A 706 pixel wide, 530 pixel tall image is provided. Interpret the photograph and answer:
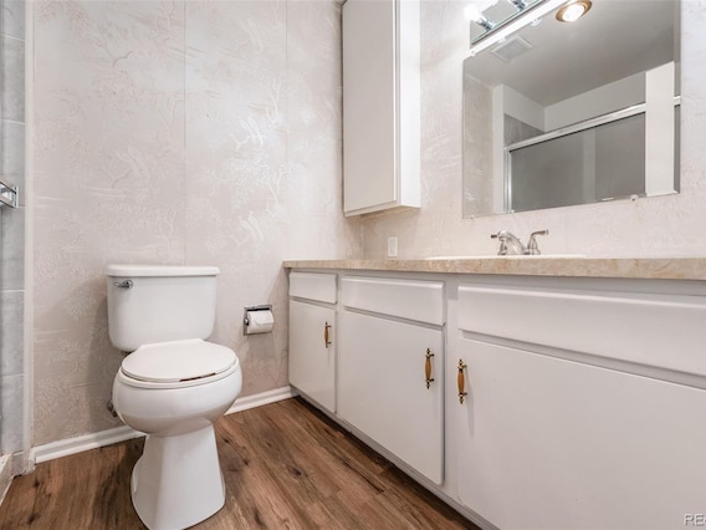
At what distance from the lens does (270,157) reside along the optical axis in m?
1.88

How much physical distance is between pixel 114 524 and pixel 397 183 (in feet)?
5.49

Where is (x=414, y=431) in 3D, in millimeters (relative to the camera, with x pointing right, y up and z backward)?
(197, -527, -1081)

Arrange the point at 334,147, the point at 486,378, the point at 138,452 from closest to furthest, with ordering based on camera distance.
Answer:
the point at 486,378
the point at 138,452
the point at 334,147

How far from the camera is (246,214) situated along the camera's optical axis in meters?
1.81

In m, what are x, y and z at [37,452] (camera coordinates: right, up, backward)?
(-1.21, -0.72, -1.37)

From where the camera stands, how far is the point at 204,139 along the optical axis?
1.70m

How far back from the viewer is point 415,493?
3.71 feet

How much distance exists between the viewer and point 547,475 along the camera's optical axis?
0.75m

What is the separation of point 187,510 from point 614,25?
82.4 inches

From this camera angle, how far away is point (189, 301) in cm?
145

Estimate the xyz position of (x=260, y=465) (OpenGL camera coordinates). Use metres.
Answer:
(-0.34, -0.75, -1.30)

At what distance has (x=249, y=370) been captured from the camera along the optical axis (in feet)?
6.00

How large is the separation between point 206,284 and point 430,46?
161 cm

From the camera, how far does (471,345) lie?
912mm

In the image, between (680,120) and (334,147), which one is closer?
(680,120)

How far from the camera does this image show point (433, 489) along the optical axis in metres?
1.09

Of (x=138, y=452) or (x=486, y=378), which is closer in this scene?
(x=486, y=378)

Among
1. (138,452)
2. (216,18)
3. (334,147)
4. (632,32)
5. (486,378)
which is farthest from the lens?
(334,147)

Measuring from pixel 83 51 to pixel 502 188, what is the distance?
1.84m

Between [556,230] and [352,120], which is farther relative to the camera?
[352,120]

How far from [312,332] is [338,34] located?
183 centimetres

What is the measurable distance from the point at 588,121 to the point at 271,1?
1720mm
